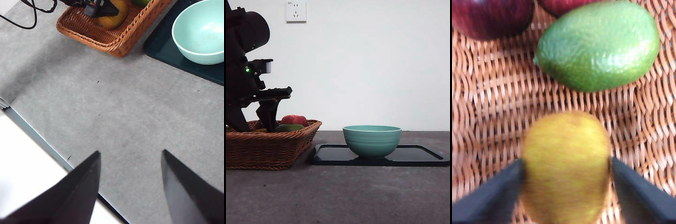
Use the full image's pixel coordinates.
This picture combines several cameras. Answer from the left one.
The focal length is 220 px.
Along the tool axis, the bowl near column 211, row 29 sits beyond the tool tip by 32 cm.
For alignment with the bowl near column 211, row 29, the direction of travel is right.
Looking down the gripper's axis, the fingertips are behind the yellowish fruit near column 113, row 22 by 39 cm.
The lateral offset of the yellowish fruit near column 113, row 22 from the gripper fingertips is 3 cm left.
